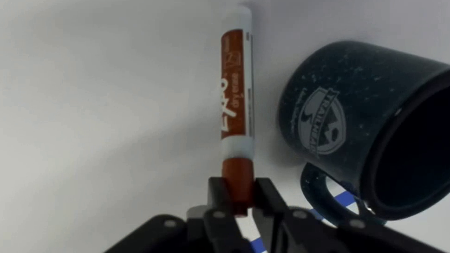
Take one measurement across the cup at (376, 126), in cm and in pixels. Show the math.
Physical size ≈ 9.6 cm
Endpoints: (361, 200), (393, 50)
Size in pixels = sqrt((393 - 361)^2 + (200 - 50)^2) = 153 px
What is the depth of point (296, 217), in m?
0.125
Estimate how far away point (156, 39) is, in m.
0.206
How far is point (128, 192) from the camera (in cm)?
25.3
